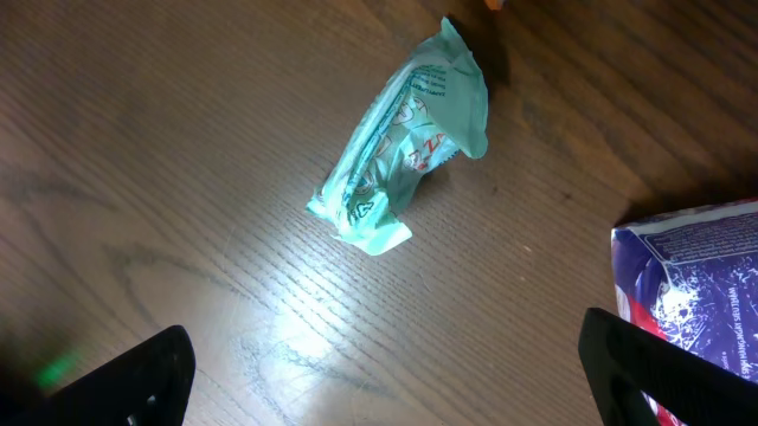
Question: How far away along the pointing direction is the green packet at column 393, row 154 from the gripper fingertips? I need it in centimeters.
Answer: 10.8 cm

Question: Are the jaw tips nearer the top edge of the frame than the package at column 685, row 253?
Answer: no

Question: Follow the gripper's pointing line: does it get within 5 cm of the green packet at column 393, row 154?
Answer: yes

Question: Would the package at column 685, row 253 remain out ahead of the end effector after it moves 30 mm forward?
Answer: yes

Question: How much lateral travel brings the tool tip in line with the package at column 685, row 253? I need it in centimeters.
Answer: right by 13.0 cm

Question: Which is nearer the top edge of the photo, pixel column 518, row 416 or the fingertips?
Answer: the fingertips

